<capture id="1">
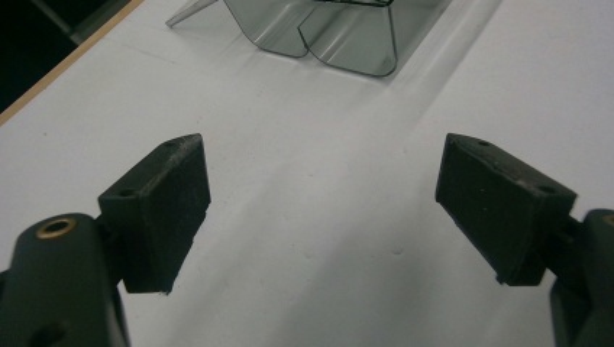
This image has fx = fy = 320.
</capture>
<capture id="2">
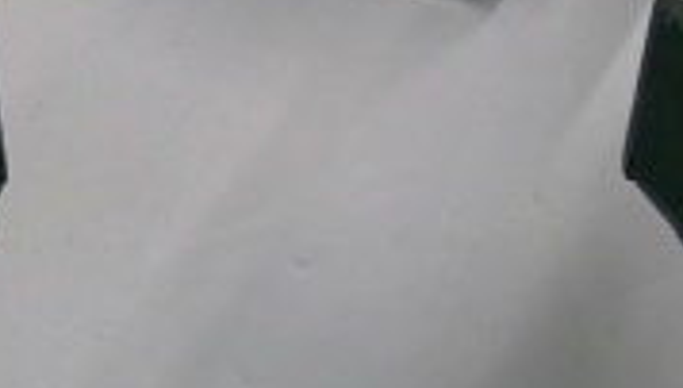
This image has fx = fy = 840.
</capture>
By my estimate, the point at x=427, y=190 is 16.1 cm from the camera.
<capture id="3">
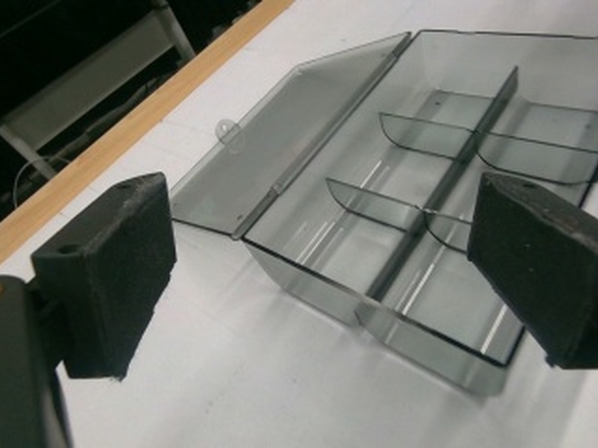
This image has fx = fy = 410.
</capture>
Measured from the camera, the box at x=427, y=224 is 20.5 cm away.
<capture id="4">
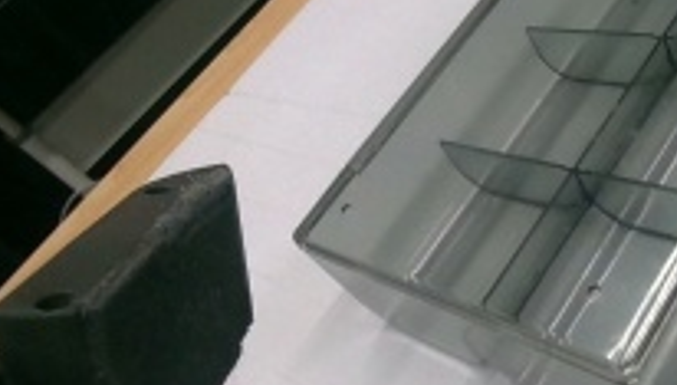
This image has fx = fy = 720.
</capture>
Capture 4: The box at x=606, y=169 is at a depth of 21.9 cm.
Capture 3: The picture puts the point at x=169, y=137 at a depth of 36.1 cm.
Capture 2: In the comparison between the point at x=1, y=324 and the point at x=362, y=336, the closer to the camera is the point at x=362, y=336.
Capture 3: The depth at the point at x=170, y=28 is 166.4 cm.
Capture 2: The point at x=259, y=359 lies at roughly 15.9 cm from the camera.
